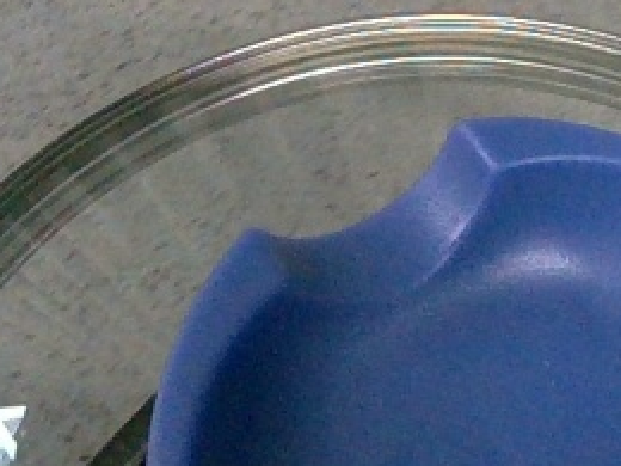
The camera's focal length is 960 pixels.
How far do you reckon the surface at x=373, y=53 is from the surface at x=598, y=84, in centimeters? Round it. 4
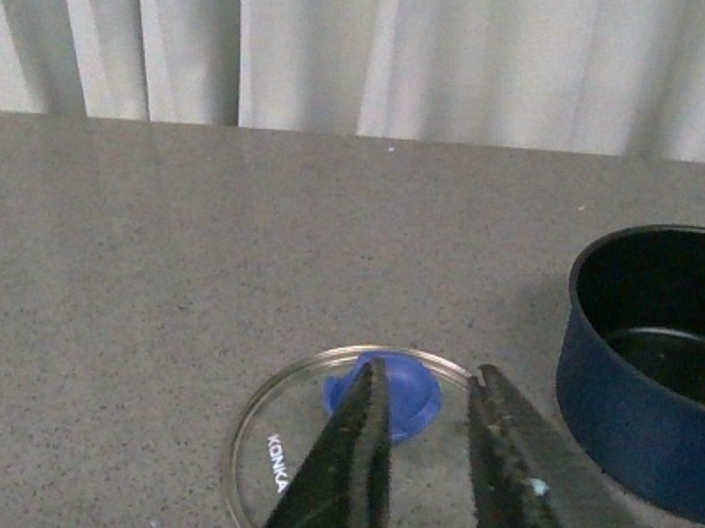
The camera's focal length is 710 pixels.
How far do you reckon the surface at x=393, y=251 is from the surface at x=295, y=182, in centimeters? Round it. 15
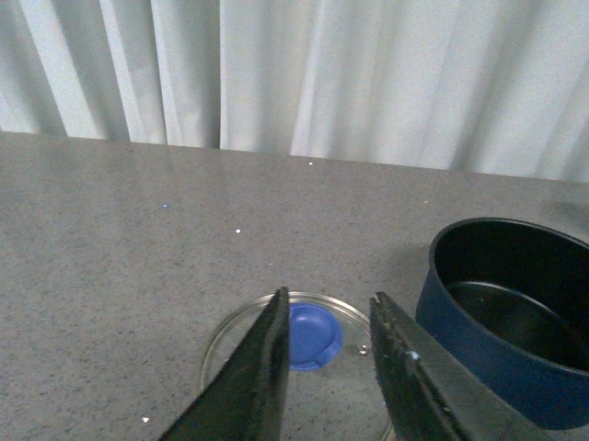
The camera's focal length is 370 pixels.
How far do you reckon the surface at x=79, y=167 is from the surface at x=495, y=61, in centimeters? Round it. 68
